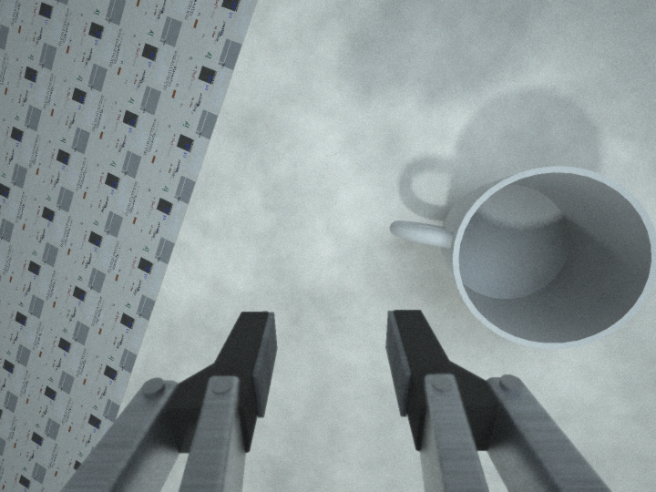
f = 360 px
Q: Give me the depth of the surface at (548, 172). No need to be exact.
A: approx. 17 centimeters
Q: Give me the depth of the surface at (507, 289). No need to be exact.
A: approx. 27 centimeters
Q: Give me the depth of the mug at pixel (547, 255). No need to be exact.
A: approx. 26 centimeters
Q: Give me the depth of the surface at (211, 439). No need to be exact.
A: approx. 7 centimeters
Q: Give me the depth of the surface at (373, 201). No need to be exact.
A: approx. 29 centimeters
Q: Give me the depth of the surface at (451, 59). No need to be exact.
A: approx. 27 centimeters
